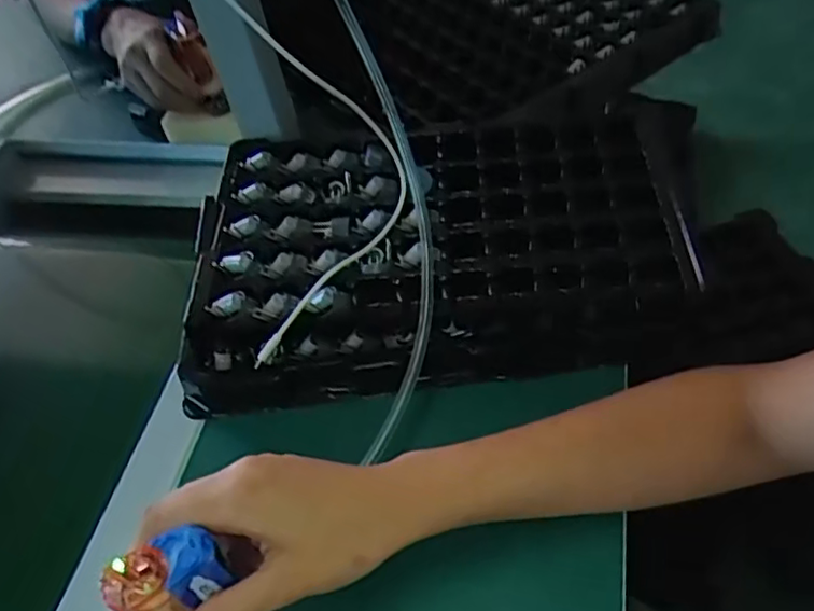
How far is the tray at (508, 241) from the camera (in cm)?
51.8
